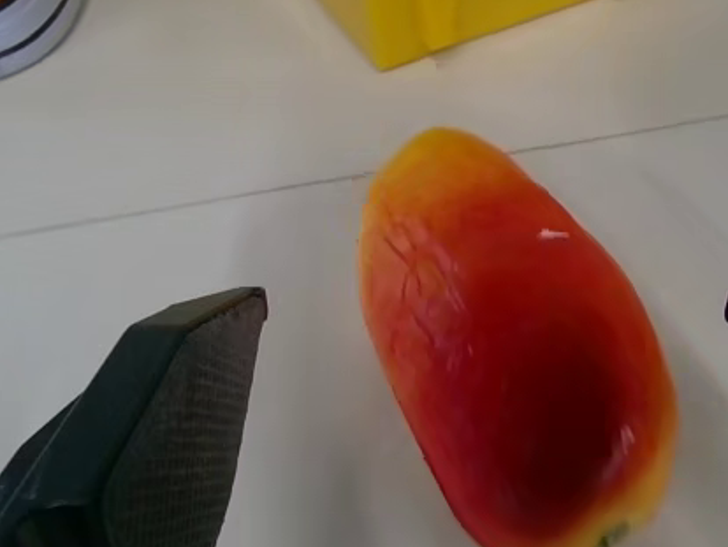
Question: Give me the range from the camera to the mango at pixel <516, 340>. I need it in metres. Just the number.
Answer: 0.134

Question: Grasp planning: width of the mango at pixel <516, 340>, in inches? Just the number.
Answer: 2.2

